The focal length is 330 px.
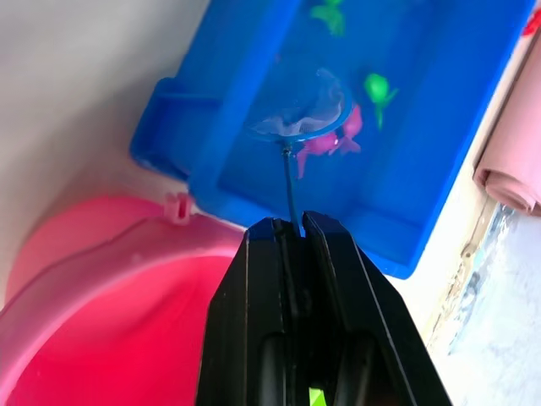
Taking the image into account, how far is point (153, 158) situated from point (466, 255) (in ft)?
1.630

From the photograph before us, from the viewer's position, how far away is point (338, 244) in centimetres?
6.9

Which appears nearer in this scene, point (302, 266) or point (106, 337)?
point (302, 266)

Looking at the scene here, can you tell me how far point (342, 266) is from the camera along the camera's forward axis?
6.3 cm

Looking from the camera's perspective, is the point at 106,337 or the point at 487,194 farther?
the point at 487,194

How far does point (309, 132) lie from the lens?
18.5cm

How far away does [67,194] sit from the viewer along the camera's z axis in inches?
6.48

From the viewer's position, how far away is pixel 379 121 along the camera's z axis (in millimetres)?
252

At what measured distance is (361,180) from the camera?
0.833ft

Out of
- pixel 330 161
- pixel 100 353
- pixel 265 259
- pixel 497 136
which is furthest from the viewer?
pixel 497 136

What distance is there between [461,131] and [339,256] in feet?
0.661

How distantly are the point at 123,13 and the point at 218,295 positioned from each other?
160 millimetres

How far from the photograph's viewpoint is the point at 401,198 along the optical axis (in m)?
0.235

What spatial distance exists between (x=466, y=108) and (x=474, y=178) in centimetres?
25.5

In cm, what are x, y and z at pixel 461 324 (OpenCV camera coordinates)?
(31.5, 20.4, 54.2)

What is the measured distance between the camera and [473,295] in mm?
534

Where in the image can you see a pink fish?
[325,142]

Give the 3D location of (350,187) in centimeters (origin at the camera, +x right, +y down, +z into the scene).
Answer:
(6.0, -1.0, 25.2)
